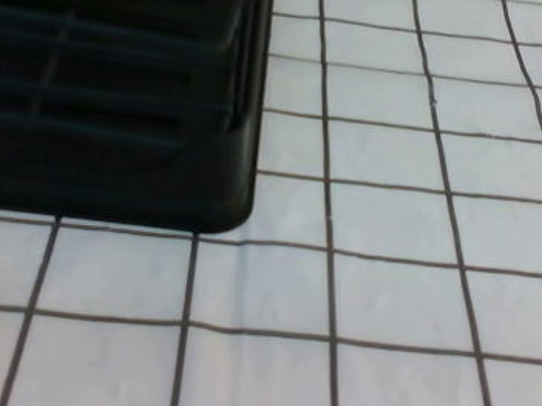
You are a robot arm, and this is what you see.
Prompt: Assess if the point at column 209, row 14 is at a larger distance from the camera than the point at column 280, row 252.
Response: yep

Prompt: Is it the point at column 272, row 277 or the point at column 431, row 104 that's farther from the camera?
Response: point at column 431, row 104

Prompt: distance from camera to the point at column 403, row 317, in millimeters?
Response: 354

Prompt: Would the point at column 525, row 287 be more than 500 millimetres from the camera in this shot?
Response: nope

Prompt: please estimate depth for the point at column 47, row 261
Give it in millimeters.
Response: 350

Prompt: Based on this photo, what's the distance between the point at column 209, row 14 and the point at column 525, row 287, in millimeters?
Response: 205

